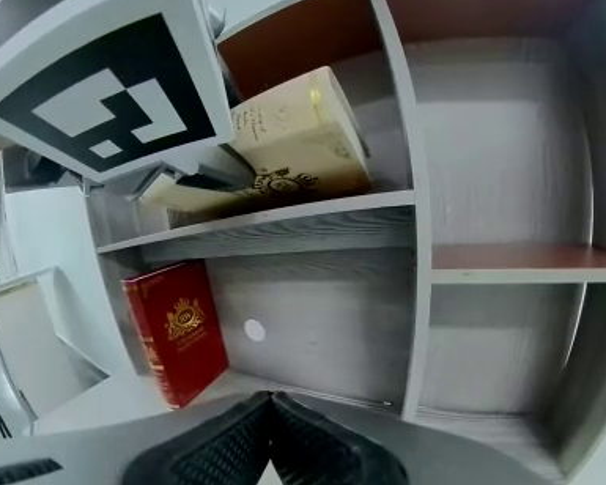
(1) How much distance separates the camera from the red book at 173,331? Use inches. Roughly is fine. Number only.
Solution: 15
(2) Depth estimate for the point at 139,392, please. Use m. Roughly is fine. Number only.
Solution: 0.40
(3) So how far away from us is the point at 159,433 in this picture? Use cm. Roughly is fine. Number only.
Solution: 5
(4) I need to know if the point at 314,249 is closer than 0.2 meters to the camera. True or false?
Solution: false
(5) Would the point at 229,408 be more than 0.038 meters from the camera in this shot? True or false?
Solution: true
